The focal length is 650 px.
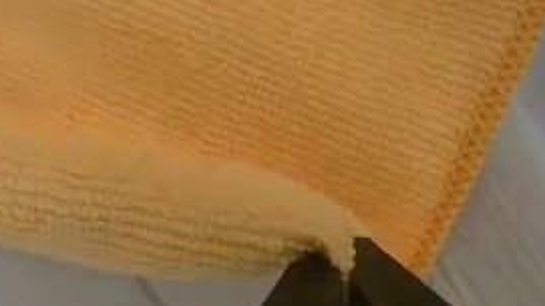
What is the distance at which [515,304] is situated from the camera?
0.448 ft

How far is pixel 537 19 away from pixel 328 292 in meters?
0.083

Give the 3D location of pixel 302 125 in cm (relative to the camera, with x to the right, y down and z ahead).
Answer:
(0.6, -0.6, 13.7)

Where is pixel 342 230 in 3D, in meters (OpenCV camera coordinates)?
(0.012, 0.014, 0.116)

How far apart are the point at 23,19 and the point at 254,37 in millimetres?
51

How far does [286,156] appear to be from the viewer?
0.137 metres

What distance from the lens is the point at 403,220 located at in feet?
0.441

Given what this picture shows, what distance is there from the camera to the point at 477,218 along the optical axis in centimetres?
13.7

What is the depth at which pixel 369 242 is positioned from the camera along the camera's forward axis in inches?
4.13

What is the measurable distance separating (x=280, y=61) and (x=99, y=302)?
6.8 centimetres

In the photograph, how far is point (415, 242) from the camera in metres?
0.134

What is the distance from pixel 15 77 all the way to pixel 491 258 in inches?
4.27

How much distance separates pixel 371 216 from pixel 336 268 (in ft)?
0.144

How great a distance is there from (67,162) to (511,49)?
0.307ft

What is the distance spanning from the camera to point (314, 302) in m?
0.081

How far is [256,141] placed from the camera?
13.7 centimetres

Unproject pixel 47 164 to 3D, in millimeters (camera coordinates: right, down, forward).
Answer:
(-45, 2, 131)

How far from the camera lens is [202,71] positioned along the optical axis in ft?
0.455
